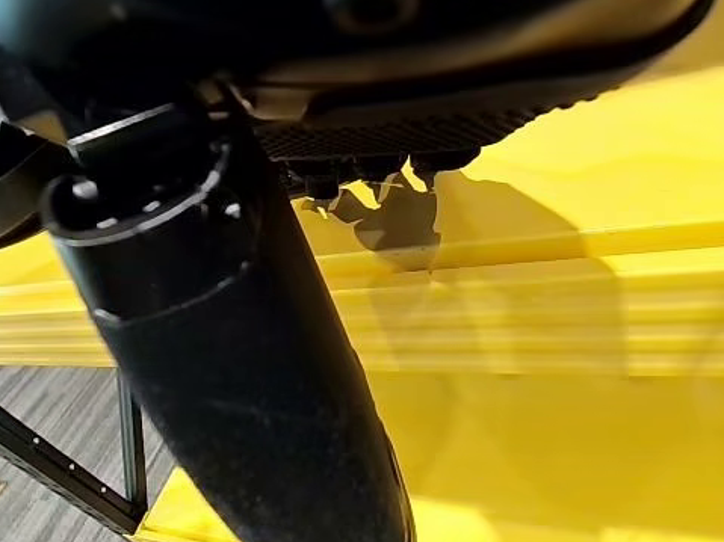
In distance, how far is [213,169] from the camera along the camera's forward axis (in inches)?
2.35

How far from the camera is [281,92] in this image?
0.200 feet

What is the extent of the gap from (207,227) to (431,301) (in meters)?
0.108

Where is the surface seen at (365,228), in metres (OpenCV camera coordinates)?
(0.001, -0.018, 0.194)

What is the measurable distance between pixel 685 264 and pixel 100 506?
0.694 meters

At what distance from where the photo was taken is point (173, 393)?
0.068 meters

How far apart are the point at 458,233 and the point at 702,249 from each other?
7.0 cm

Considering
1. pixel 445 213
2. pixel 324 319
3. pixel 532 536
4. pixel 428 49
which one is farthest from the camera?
pixel 532 536

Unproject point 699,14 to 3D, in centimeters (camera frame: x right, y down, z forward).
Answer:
(4.1, -3.1, 5.8)

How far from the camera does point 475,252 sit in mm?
156

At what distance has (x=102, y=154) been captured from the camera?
5.9cm

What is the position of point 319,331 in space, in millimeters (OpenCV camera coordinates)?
(-7, 10, 74)

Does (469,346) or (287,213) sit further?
(469,346)

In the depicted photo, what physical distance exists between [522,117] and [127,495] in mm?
741

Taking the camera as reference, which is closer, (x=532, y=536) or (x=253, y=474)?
(x=253, y=474)

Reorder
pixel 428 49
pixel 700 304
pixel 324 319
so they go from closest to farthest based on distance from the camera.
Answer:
pixel 428 49
pixel 324 319
pixel 700 304

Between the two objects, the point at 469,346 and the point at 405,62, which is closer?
the point at 405,62

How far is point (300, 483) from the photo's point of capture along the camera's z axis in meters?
0.081

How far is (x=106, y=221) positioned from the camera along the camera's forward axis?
60 mm

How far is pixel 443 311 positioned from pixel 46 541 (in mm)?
1128

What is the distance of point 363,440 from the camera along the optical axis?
85 millimetres

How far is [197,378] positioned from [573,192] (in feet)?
0.483

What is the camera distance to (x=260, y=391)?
0.071 meters
